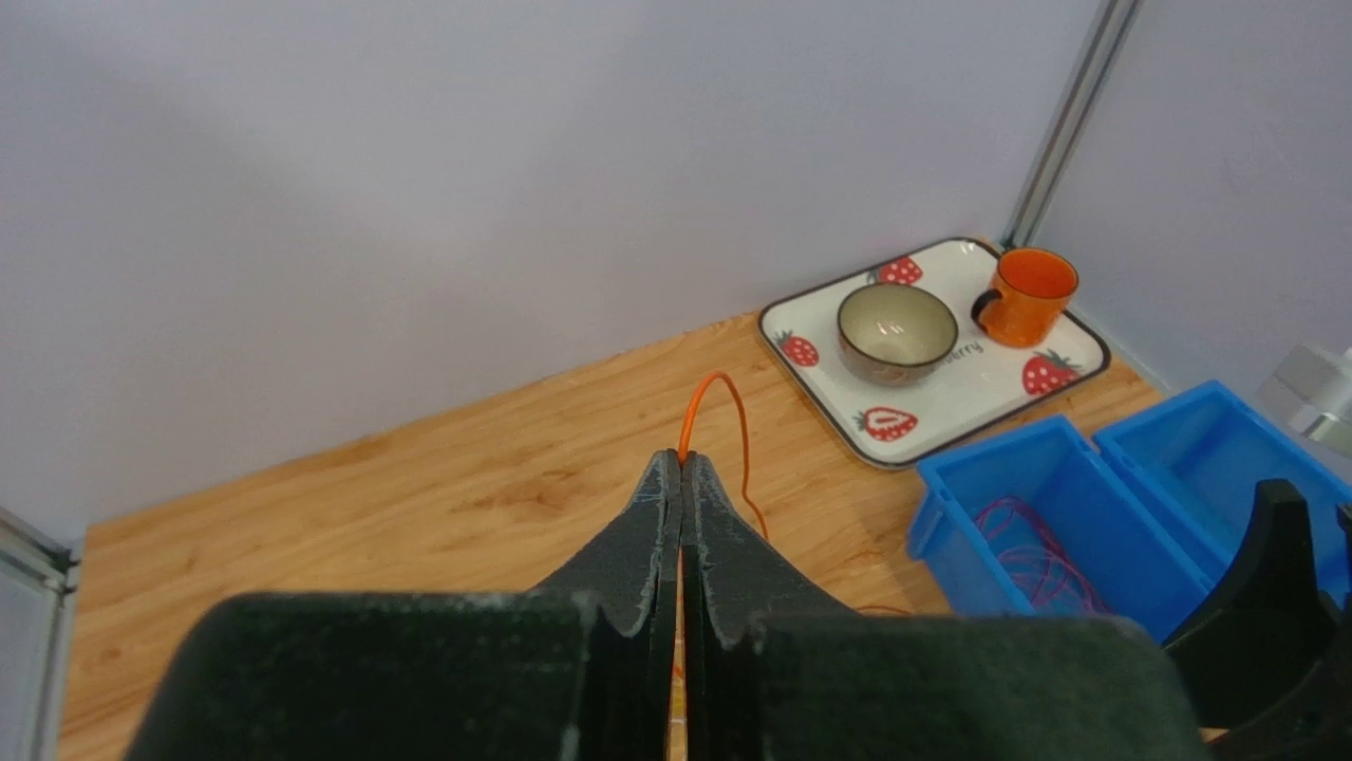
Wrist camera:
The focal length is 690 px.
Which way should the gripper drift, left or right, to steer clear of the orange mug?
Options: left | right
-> left
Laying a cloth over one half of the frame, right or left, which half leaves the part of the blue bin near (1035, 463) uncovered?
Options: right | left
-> left
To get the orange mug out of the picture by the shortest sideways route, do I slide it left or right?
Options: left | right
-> right
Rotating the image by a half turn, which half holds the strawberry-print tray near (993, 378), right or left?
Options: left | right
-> left
